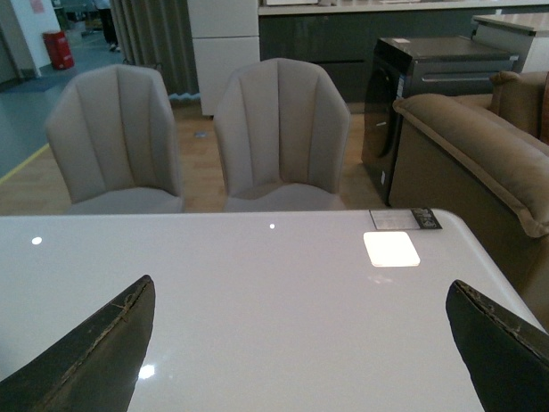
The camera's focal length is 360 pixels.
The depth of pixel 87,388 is 68 mm.
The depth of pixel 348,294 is 585 mm.
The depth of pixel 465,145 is 1231 mm.
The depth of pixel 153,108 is 1199 mm.
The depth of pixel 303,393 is 442 mm.
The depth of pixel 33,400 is 58 mm.
